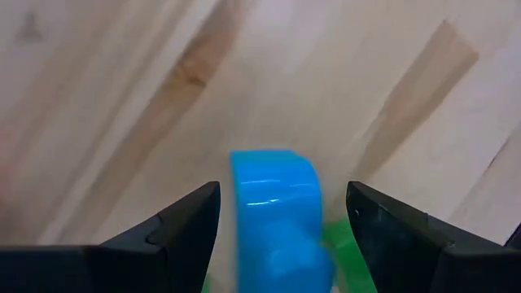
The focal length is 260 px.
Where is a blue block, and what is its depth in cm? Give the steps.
Pixel: (275, 213)
Opposite edges: (237, 224), (321, 219)
Apparent size = sqrt((321 - 237)**2 + (224 - 219)**2) = 84 px
Actual size ~ 3.3 cm
Depth = focal length * actual size / apparent size = 260 * 3.3 / 84 = 10.2 cm
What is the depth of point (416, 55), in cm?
13.8
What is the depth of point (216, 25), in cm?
11.5
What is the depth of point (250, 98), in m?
0.124
